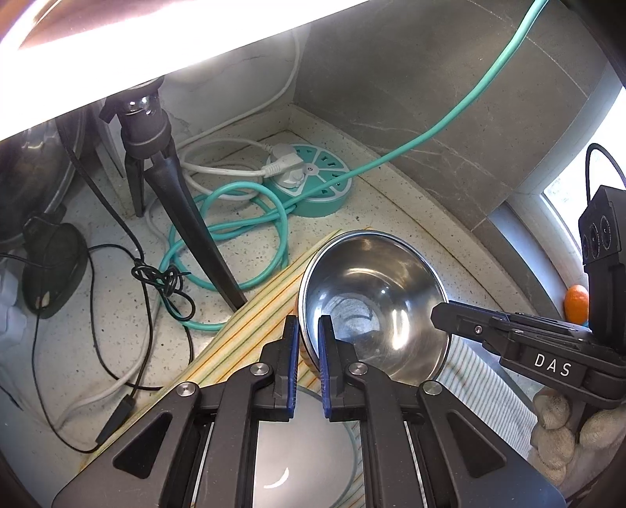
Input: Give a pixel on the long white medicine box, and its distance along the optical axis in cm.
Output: no long white medicine box in this image
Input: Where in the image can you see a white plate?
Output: (313, 441)
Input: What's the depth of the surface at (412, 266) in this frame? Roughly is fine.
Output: roughly 17 cm
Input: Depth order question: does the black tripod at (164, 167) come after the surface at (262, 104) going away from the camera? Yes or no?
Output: no
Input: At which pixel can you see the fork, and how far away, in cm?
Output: not visible
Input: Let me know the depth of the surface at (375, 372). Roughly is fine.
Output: roughly 8 cm
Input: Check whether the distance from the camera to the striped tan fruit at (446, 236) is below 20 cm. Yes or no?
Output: not found
